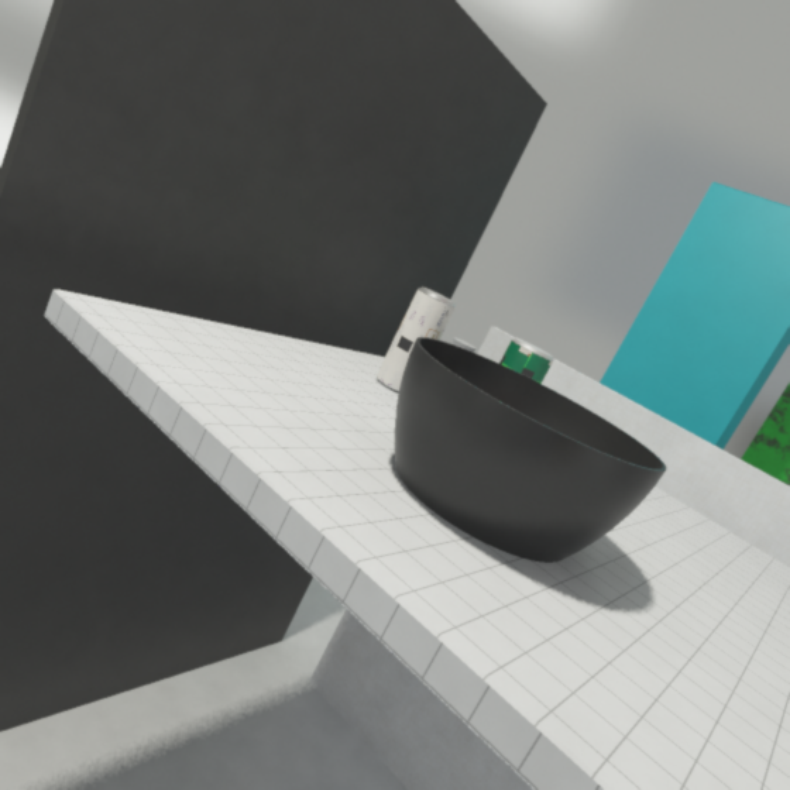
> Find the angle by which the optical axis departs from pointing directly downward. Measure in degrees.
77
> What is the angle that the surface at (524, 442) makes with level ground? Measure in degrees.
84
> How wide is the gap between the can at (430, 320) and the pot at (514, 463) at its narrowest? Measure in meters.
0.165
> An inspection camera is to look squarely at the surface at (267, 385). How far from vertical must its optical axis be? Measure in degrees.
0
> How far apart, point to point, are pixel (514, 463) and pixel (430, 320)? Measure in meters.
0.387
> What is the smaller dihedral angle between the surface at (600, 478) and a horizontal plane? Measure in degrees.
84
